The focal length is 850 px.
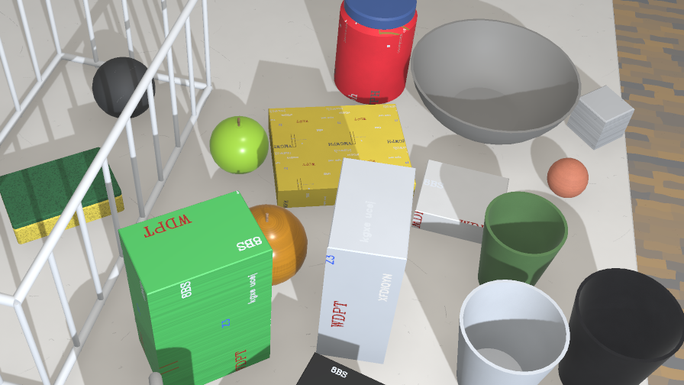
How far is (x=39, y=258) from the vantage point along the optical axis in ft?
2.043

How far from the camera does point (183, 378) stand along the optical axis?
0.708 m

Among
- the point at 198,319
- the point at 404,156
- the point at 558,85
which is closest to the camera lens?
the point at 198,319

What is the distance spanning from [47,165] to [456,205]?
1.349ft

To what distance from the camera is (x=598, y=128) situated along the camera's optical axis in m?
0.941

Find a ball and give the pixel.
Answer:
(119, 85)

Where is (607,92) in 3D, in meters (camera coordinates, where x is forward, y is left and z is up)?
(0.960, -0.301, 0.114)

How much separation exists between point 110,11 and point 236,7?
157 mm

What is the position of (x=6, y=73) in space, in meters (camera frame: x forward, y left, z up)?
(0.878, 0.348, 0.123)

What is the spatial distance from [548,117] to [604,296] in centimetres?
27.9

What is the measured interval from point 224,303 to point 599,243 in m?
0.418

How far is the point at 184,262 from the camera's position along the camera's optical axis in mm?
621

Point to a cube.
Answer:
(600, 117)

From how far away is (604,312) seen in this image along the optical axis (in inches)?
29.73

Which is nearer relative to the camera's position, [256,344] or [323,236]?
[256,344]

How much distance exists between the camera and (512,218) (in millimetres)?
809

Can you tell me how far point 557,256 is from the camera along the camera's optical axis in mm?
857

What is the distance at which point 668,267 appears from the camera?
1890mm

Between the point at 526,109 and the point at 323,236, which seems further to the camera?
the point at 526,109

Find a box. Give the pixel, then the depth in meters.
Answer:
(456,200), 0.860 meters
